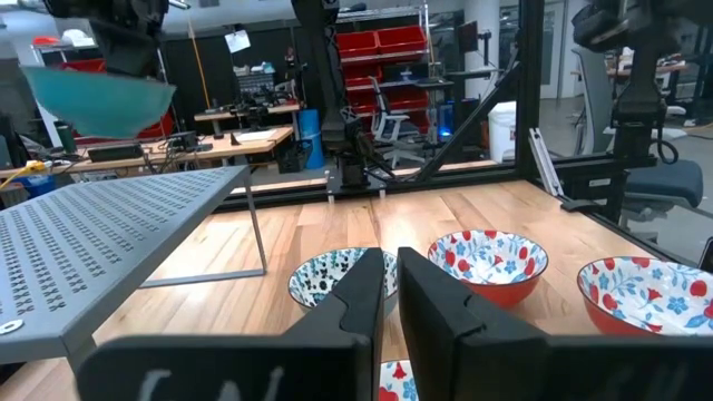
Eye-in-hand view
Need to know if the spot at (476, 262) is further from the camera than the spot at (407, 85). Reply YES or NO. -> NO
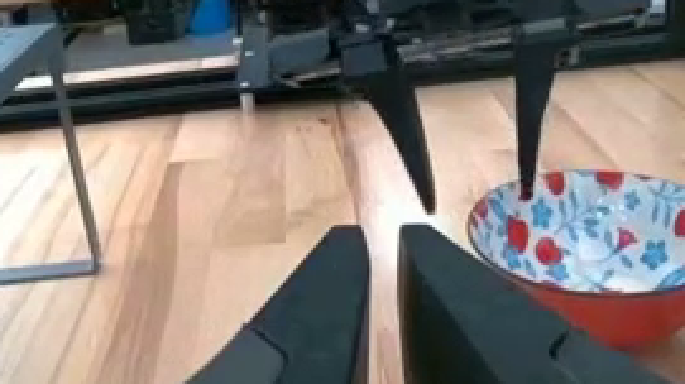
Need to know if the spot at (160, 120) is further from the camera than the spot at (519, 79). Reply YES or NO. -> YES
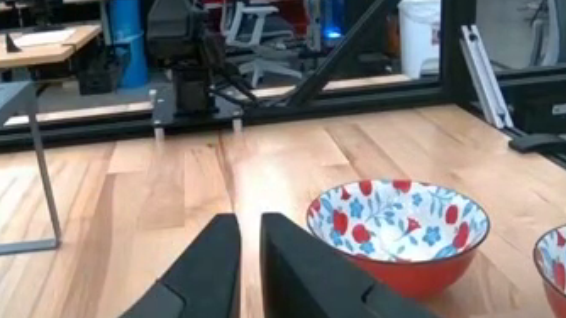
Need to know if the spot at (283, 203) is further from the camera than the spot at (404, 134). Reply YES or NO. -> NO
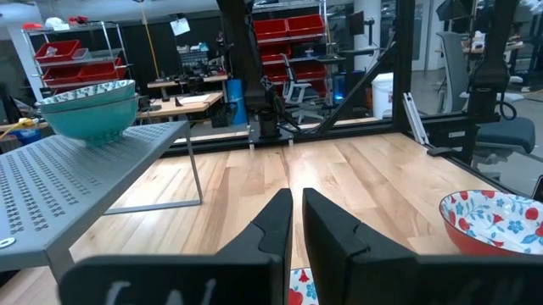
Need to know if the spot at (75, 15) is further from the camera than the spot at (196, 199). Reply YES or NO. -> YES
